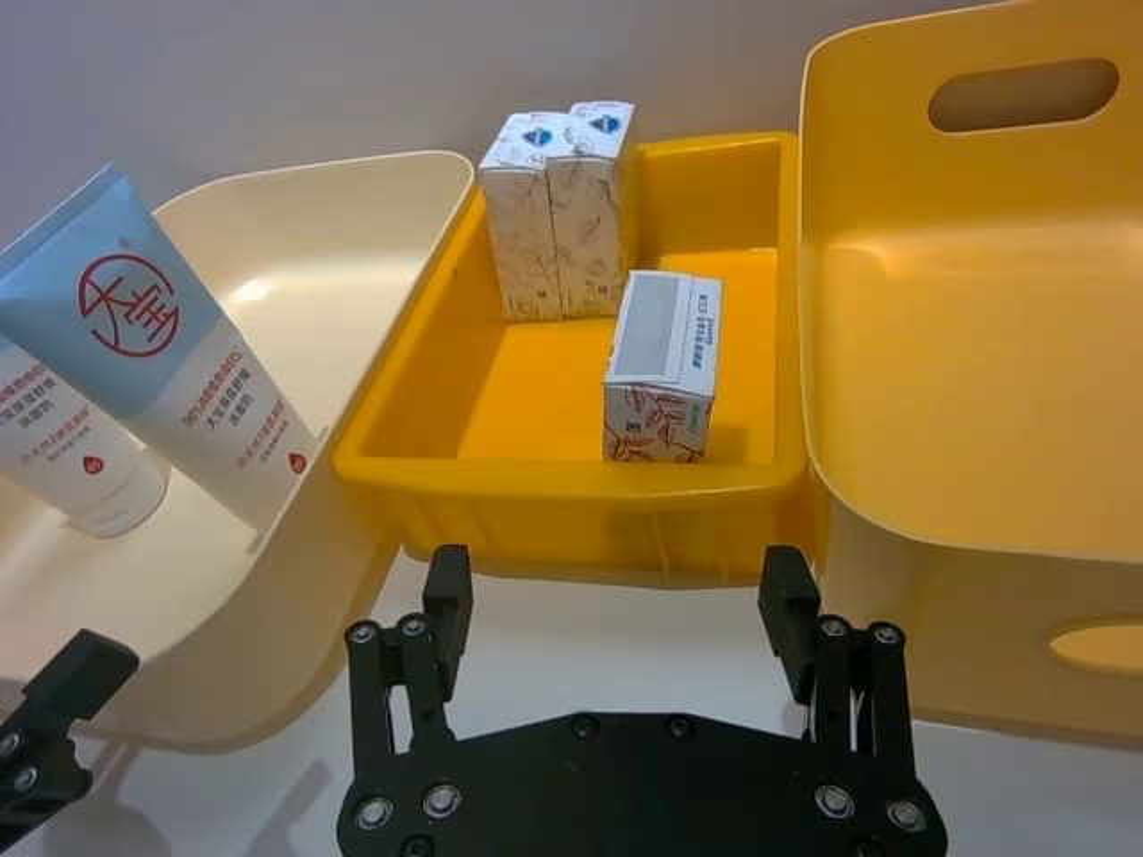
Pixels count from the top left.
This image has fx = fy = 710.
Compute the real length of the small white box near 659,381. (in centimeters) 6.8
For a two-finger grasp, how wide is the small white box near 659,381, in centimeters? 3.4
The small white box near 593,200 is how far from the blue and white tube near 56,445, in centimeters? 28.8
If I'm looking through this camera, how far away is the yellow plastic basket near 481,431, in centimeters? 36.8
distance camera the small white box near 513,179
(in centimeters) 34.7
